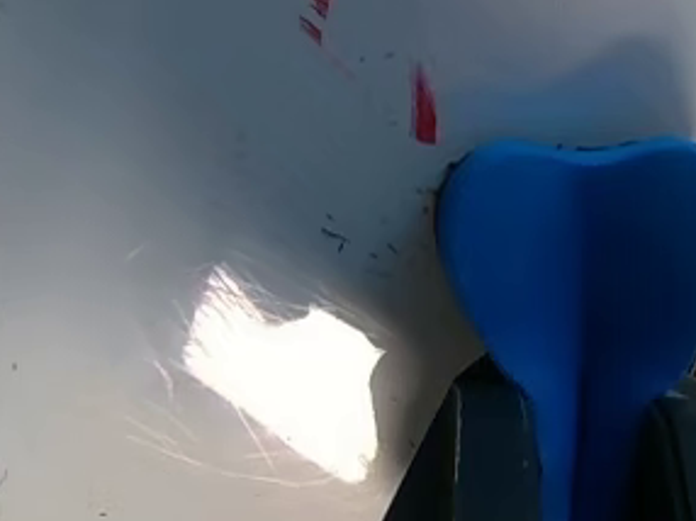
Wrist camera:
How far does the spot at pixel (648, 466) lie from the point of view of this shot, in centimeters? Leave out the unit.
9.9

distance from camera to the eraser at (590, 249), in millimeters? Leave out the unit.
105

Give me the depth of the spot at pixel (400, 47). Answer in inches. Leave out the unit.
4.3

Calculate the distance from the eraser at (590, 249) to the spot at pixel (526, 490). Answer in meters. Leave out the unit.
0.030

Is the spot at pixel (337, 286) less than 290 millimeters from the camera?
yes

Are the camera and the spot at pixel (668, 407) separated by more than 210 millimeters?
no

